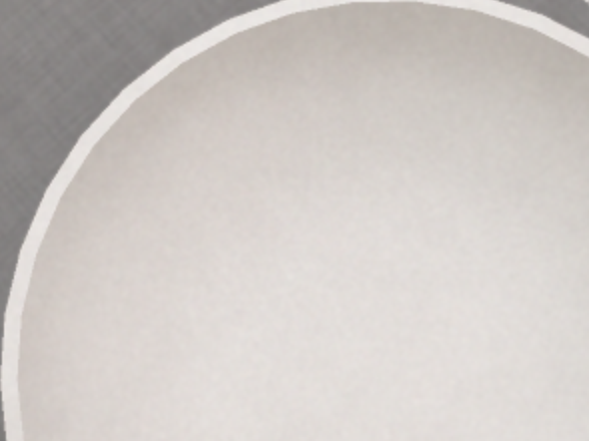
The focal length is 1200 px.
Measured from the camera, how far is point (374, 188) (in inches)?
9.81

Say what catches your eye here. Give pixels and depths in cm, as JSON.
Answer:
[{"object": "bowl", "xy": [398, 350], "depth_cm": 24.3}]

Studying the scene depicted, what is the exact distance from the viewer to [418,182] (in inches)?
9.76

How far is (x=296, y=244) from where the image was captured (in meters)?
0.25

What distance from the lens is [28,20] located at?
26.8 centimetres
